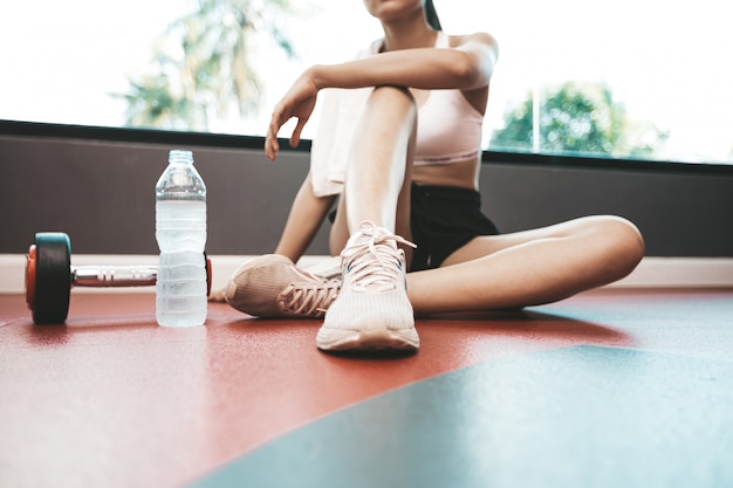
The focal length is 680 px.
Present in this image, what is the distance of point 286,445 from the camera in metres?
0.54

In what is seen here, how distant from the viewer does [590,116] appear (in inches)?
117

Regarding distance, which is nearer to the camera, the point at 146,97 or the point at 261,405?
the point at 261,405

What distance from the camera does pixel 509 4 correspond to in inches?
110

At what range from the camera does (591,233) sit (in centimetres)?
130

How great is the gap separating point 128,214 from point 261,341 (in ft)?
4.51

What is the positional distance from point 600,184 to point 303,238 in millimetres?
1628

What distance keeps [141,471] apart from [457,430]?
26 centimetres

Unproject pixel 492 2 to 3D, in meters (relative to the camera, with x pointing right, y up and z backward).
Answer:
(0.51, 0.99, -2.76)

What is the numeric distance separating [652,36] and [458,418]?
9.52ft

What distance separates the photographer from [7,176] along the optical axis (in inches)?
86.4

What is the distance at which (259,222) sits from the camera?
240 centimetres

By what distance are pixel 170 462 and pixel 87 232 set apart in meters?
1.91

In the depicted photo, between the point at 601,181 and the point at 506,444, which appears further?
the point at 601,181

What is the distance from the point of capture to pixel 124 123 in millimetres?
2352

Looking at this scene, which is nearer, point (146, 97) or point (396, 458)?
point (396, 458)

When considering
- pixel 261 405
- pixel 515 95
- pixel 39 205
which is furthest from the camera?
pixel 515 95

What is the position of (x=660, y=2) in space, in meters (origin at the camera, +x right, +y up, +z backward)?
(1.32, 1.08, -3.04)

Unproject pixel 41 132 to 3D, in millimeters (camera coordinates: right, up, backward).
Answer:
(-1077, 369, -2240)

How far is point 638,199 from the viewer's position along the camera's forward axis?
2875mm

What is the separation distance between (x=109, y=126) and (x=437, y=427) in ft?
6.69

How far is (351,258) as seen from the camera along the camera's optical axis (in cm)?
100

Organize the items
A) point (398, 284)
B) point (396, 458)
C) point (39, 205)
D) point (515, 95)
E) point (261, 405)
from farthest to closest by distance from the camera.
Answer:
point (515, 95), point (39, 205), point (398, 284), point (261, 405), point (396, 458)
